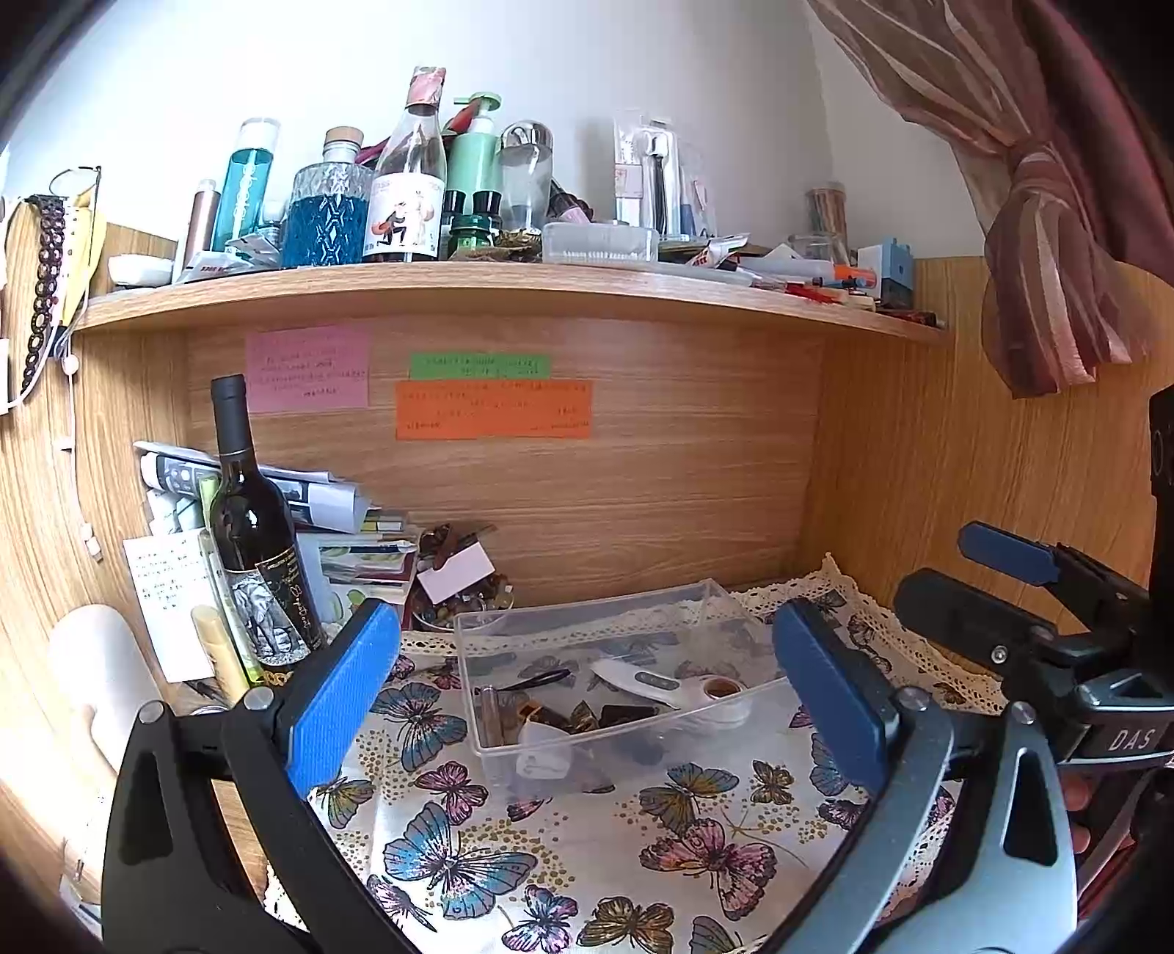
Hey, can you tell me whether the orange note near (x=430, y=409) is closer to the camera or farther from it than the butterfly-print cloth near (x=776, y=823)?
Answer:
Farther.
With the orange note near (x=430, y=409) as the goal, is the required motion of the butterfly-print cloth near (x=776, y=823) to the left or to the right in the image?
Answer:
Left.
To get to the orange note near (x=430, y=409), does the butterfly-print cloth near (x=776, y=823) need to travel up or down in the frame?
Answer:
Up.
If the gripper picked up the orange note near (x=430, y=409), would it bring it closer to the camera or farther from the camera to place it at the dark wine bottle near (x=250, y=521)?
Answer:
Closer.
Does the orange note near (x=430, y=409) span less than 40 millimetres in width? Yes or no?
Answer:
No.
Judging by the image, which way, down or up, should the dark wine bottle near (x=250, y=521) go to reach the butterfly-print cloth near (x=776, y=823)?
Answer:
Down.
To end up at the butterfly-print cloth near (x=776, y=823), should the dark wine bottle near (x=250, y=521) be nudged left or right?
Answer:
Right.
